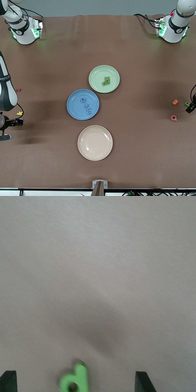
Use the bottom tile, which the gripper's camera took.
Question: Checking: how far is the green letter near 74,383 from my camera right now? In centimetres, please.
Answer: 19.3 cm

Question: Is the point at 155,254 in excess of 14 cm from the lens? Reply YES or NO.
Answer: YES

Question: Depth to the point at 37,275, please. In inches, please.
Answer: 7.6 in

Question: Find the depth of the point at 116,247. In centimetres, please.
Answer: 18.6 cm

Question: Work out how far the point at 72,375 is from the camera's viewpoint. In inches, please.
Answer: 7.4 in

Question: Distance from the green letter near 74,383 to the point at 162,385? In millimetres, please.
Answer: 76 mm

